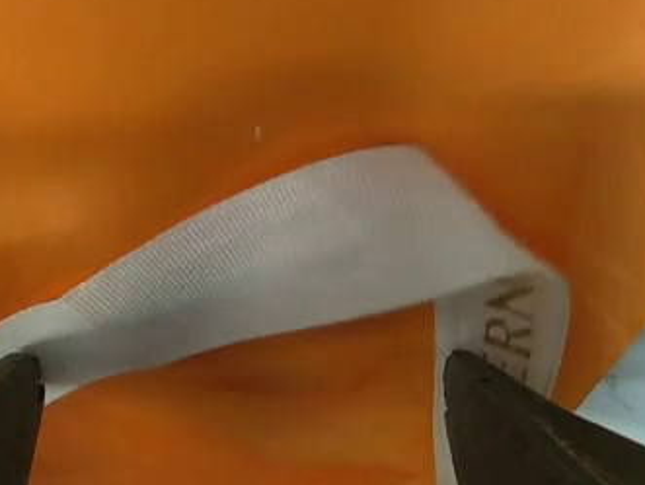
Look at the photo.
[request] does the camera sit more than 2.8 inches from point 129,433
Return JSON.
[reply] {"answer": true}
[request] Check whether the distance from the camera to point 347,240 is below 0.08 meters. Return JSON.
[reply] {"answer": false}
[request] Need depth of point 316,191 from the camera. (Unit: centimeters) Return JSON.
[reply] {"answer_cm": 13.1}
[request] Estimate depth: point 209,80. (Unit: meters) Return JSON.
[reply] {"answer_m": 0.135}
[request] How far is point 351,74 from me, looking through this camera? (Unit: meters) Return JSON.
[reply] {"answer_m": 0.132}
